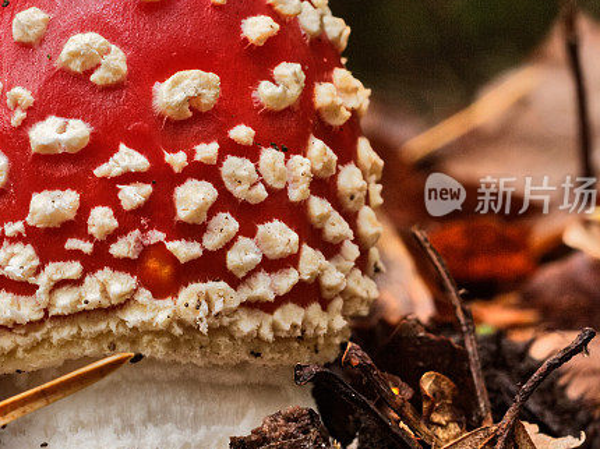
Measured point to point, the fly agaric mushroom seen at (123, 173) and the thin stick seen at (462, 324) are 36 millimeters apart.
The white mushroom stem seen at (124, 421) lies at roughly 131 millimeters from the camera.
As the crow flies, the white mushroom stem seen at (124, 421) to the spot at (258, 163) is 25 millimeters.
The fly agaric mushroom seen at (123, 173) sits 124 millimeters from the camera.
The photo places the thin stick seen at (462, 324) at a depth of 138 millimeters.
